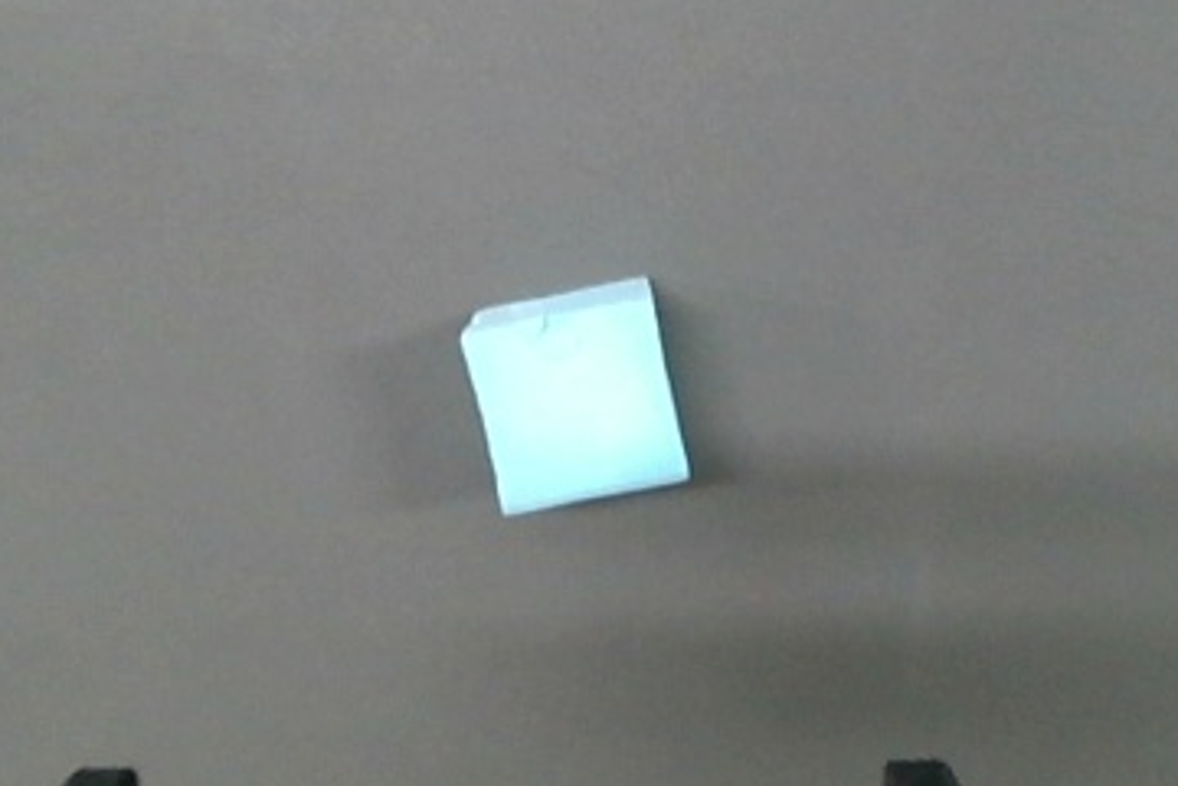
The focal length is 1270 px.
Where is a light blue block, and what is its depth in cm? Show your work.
Position in the image: (571, 378)
Opposite edges: (552, 298), (594, 497)
Span in the image = sqrt((594 - 552)^2 + (497 - 298)^2) = 203 px
True span ≈ 6.5 cm
Distance from the camera = focal length * true span / span in the image = 1270 * 6.5 / 203 = 40.7 cm
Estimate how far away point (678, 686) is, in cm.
47.6
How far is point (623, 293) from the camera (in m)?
0.417
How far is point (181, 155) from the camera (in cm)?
44.3
